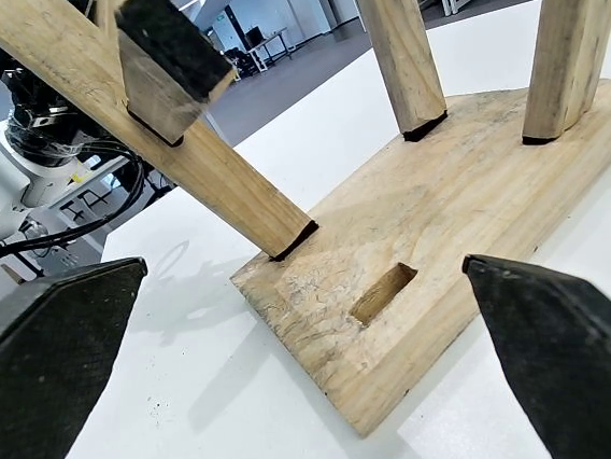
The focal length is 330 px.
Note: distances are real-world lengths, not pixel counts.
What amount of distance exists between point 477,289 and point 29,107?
29.8 cm

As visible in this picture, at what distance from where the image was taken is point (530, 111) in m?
0.176

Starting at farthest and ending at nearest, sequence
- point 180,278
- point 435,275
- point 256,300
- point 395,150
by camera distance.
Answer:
point 180,278
point 395,150
point 256,300
point 435,275

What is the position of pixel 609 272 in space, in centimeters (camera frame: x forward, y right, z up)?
(13.2, 12.4, -1.7)

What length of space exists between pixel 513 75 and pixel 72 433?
38.1cm

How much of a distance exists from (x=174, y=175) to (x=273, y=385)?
12.4cm

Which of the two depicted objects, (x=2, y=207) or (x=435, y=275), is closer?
(x=435, y=275)

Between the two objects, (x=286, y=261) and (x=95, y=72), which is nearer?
(x=95, y=72)

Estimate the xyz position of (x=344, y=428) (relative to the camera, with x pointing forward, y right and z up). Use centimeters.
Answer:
(13.5, 1.7, -8.4)

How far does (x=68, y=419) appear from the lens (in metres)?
0.063

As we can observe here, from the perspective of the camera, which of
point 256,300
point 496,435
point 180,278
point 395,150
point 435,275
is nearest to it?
point 496,435

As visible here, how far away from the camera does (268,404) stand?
16.1cm

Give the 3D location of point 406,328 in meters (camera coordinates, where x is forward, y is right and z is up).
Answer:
(0.131, 0.041, -0.040)

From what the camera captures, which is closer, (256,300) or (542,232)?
(542,232)

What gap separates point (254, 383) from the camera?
6.95 inches

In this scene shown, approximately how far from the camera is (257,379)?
177mm

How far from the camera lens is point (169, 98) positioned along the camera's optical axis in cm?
10.9

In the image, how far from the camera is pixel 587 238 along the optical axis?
14.8 centimetres

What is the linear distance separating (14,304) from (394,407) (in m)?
0.129

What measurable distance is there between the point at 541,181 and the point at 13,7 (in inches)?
9.99

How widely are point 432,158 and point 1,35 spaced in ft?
0.767

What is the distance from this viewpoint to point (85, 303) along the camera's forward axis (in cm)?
7.1

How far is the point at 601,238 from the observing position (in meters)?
0.144
